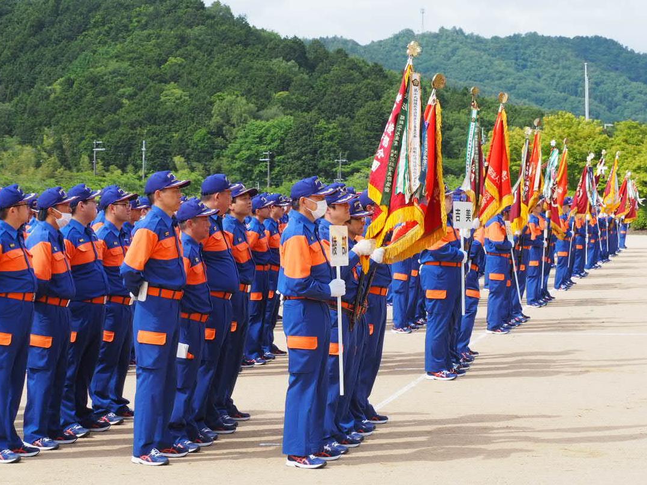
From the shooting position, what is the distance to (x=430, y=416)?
9762 millimetres

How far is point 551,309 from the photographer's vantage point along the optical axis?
2121cm

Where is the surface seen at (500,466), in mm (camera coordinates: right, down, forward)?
(1411, 1784, 7760)

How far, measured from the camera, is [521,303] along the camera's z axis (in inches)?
872

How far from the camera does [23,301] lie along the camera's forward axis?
8.08m

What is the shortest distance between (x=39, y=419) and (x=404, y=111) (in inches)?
175

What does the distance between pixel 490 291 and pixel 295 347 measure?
917 cm

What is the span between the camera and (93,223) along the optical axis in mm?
13721

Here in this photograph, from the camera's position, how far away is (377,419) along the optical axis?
31.2ft

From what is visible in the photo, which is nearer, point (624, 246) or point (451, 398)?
point (451, 398)

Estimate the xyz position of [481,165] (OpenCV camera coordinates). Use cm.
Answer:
(232, -114, 1431)

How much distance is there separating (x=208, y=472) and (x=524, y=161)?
1230cm

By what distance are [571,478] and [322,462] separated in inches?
75.8

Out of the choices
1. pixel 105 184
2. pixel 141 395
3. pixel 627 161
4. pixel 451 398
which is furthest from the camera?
pixel 627 161

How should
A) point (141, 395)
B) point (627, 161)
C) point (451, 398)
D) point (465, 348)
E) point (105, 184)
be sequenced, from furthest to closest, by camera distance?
1. point (627, 161)
2. point (105, 184)
3. point (465, 348)
4. point (451, 398)
5. point (141, 395)

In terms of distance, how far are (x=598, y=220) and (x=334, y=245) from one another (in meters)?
32.1

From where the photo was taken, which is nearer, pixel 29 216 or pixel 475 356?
pixel 29 216

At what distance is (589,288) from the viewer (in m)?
26.8

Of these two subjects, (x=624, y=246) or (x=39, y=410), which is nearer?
(x=39, y=410)

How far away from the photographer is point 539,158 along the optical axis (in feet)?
61.7

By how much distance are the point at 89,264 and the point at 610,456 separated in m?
5.02

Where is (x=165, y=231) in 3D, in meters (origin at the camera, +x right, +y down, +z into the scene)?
(-1.29, -0.09, 7.94)

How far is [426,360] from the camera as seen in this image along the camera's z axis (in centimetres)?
1215
